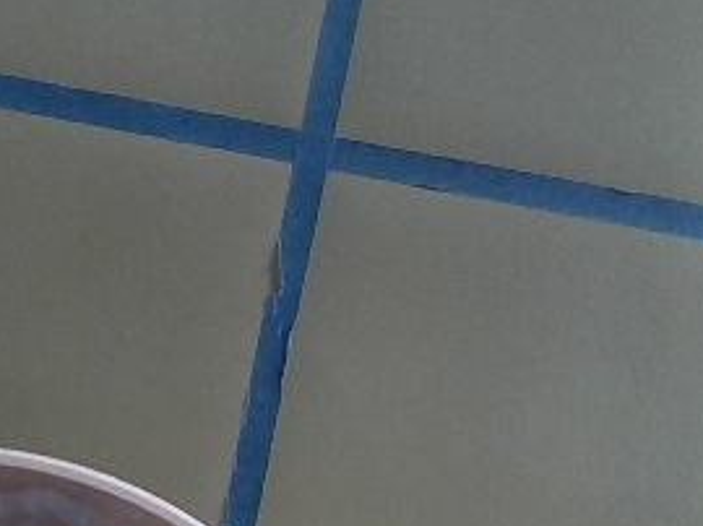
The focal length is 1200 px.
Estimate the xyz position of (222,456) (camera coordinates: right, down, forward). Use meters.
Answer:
(-0.038, 0.057, 0.350)

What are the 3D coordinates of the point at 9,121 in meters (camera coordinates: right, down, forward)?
(-0.101, -0.042, 0.354)

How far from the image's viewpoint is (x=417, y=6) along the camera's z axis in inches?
14.53

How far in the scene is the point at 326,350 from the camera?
0.356m

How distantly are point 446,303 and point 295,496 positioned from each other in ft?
0.237

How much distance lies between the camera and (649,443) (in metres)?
0.364

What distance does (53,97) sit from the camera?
0.355m

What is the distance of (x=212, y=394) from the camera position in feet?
1.153

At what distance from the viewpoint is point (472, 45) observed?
0.370 metres

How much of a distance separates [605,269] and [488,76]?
0.217 ft

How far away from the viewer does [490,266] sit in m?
0.364

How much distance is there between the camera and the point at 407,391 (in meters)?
0.358

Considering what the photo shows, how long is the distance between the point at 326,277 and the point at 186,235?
43 mm

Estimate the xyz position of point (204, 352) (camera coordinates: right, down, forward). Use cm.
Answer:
(-4.3, 2.6, 35.3)

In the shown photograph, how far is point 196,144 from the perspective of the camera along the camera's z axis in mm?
359

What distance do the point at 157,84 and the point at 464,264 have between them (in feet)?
0.345
